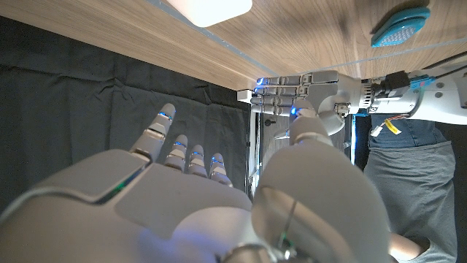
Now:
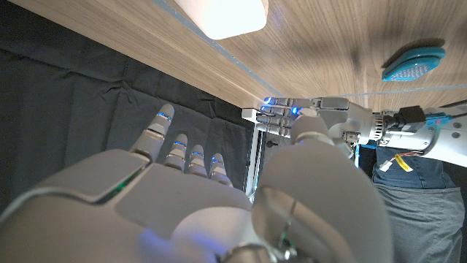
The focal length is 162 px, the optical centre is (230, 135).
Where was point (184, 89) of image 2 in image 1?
[177, 79]
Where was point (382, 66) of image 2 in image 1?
[371, 32]
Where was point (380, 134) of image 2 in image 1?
[369, 101]
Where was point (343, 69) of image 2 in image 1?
[332, 39]
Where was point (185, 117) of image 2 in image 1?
[181, 106]
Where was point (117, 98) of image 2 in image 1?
[112, 97]
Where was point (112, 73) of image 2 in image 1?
[103, 72]
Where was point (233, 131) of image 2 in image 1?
[230, 115]
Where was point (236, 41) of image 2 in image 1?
[225, 25]
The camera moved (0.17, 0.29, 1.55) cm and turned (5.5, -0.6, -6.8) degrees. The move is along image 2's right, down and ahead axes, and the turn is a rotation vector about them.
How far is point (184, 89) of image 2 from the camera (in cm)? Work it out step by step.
Match in image 1: (177, 79)
Lens distortion: small
Corrected for the turn = (177, 79) rotated by (-5.5, 0.6, 6.8) degrees = (186, 90)
Disparity in x = 186 - 184 = 2 px, too small to triangulate
Depth: about 67.8 cm
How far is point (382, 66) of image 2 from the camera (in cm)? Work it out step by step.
Match in image 1: (371, 32)
Lens distortion: small, but non-square pixels can throw off triangulation
Depth: about 33.9 cm
